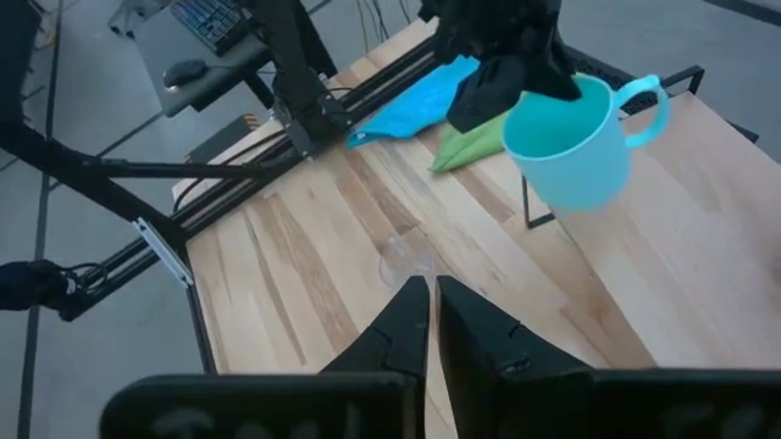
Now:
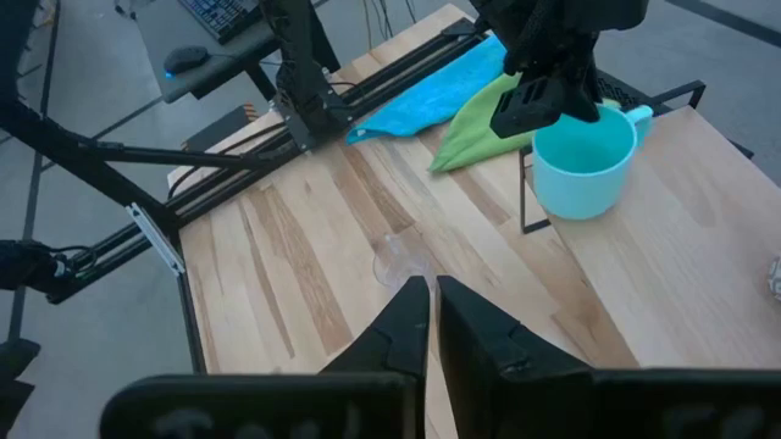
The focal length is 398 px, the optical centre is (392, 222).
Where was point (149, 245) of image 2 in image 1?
[157, 259]
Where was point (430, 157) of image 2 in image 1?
[431, 157]
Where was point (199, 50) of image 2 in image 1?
[197, 63]
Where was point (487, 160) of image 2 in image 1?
[488, 157]
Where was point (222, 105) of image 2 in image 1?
[223, 116]
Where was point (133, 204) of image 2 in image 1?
[139, 219]
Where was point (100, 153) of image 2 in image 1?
[105, 170]
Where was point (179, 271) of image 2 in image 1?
[188, 283]
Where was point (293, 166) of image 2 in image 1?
[295, 173]
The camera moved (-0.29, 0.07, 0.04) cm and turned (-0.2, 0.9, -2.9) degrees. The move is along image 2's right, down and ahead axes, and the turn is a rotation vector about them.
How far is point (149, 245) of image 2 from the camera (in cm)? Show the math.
Same point in image 1: (157, 259)
Lens distortion: small
Corrected for the turn = (157, 259) rotated by (0.2, -0.9, 2.9) degrees = (147, 246)
Shift in x = 147 − 149 = -2 px, too small to triangulate
Depth ≈ 79.9 cm
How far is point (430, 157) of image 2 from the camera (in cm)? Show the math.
Same point in image 1: (431, 157)
Lens distortion: small
Corrected for the turn = (431, 157) rotated by (0.2, -0.9, 2.9) degrees = (428, 158)
Shift in x = 428 − 430 = -2 px, too small to triangulate
Depth ≈ 70.8 cm
